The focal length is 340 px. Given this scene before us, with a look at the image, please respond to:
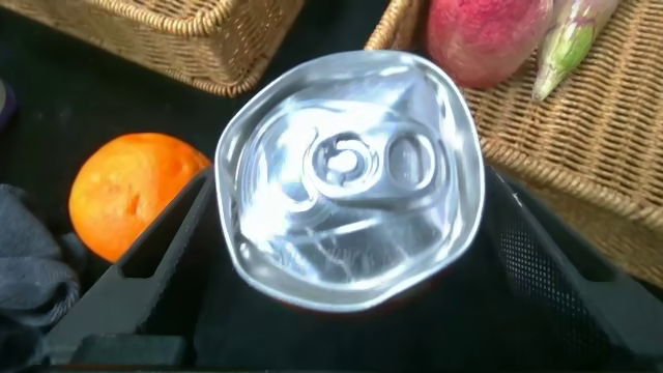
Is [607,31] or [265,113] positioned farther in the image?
[607,31]

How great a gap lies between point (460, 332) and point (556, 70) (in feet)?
0.55

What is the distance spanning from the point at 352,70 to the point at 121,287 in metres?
0.08

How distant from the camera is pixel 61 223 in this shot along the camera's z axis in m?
0.22

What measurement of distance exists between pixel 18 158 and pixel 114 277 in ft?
0.79

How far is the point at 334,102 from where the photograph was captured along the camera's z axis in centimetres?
9.2

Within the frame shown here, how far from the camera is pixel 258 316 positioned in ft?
0.64

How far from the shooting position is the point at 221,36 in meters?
0.19

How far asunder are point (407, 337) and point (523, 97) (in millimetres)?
169

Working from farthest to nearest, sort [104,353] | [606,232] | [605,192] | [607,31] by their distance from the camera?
[607,31] > [606,232] > [605,192] > [104,353]

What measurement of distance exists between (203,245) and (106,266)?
0.513 ft

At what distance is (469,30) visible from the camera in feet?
0.57

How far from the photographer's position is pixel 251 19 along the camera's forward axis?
0.20 meters

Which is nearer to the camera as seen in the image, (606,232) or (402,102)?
(402,102)

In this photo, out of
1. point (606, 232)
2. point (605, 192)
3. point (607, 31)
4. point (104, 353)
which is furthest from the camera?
point (607, 31)

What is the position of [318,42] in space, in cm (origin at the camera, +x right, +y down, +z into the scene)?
(-0.8, -10.7, 24.5)

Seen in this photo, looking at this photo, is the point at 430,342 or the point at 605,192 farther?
the point at 430,342

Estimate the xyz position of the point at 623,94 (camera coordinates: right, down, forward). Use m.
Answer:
(0.191, -0.062, 0.216)

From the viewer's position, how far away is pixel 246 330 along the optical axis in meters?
0.19

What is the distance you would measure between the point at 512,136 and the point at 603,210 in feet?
0.28

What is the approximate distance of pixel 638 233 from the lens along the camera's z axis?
14.7 centimetres

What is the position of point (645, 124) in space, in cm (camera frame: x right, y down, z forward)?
(19.9, -4.1, 20.9)

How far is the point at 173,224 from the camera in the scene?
3.78 inches
